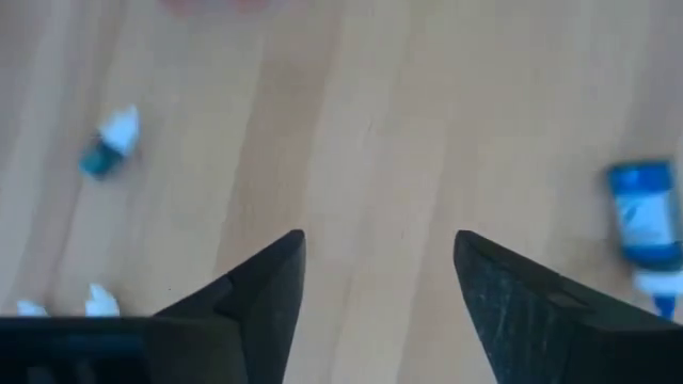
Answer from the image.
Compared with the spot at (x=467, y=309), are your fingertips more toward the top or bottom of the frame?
top

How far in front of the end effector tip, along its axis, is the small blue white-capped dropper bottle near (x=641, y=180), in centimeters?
13.0cm

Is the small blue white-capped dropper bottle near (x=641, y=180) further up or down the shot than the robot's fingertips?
up

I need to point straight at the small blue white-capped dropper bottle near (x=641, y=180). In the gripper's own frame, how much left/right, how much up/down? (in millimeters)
199mm to the right and 21mm down

